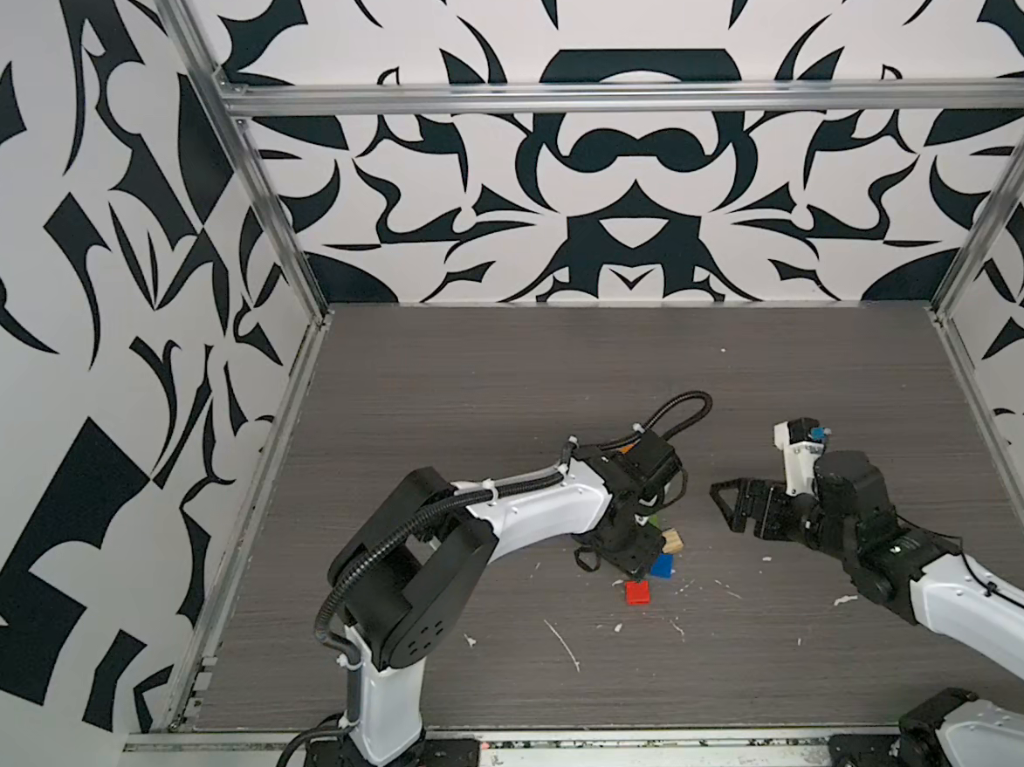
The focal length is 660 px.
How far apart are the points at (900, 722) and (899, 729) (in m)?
0.01
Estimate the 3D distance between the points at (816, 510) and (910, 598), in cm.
14.7
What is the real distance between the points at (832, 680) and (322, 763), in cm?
61.3
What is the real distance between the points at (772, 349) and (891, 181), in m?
0.34
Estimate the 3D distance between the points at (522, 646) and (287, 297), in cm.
75.8
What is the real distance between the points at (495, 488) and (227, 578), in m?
0.64
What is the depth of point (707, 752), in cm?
77.5
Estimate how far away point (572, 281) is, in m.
1.24
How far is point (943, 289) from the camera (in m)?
1.25
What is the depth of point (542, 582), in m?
0.91
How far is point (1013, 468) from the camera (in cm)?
107.5
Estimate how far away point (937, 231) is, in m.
1.16
